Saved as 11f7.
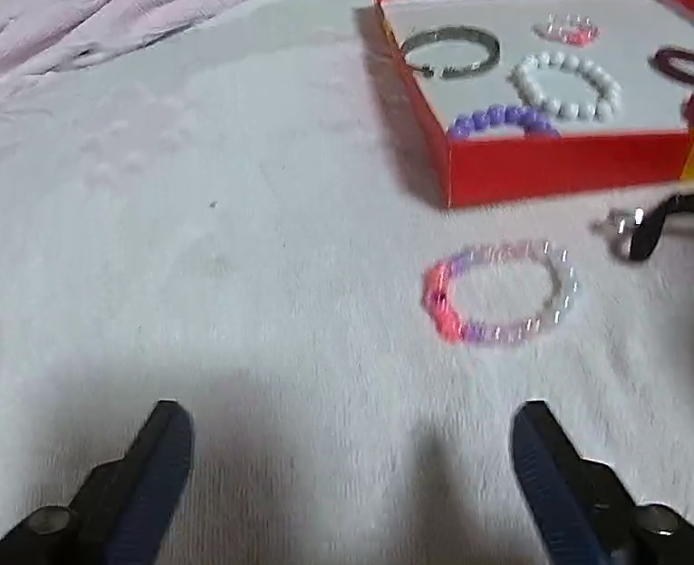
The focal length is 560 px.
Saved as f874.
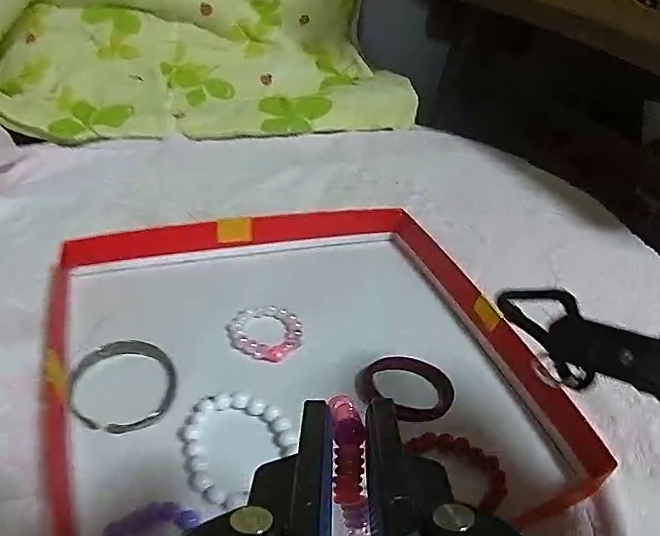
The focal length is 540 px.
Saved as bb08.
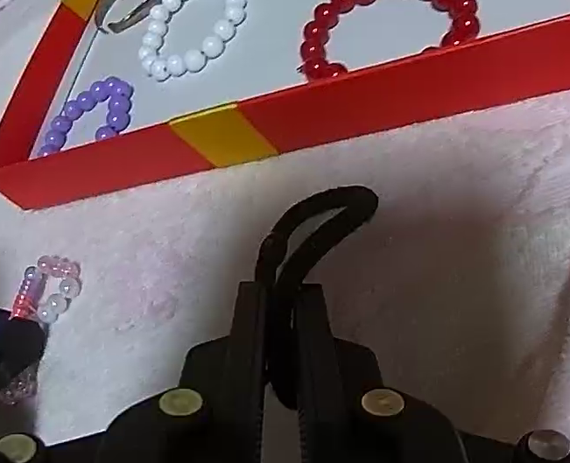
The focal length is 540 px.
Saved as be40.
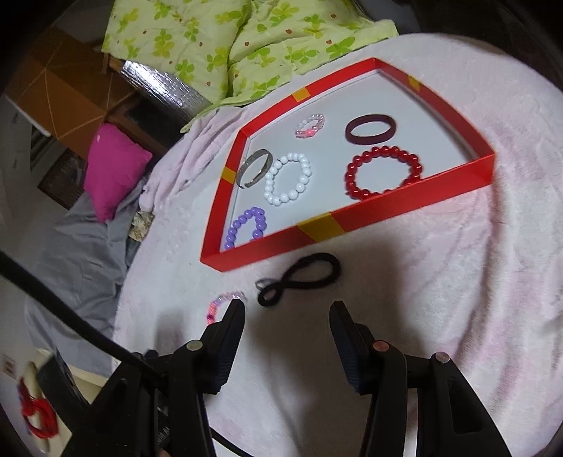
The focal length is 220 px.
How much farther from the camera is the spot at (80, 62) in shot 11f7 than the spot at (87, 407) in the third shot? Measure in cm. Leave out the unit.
32.3
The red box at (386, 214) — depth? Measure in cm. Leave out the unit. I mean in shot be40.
13.5
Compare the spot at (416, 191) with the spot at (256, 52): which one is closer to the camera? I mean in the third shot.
spot at (416, 191)
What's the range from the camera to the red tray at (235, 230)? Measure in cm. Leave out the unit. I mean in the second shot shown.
39.0
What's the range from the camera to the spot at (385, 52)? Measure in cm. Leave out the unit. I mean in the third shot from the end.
103.7
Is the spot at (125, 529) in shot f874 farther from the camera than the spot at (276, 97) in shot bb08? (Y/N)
Y
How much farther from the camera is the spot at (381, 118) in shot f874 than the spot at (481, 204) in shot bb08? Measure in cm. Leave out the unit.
55.8
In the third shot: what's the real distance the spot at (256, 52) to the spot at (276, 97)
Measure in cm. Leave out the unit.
6.5
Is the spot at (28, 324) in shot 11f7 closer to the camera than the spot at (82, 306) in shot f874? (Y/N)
Y
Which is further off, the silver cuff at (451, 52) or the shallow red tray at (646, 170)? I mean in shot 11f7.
silver cuff
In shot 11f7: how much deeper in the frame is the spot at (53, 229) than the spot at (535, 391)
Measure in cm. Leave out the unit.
9.3
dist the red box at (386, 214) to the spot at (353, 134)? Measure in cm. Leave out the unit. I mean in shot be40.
11.0
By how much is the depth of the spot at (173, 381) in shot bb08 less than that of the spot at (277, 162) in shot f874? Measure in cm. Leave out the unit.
40.6
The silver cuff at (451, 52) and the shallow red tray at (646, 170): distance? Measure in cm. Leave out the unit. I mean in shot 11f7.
15.8
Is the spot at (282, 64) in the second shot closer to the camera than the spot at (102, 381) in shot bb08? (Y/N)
N
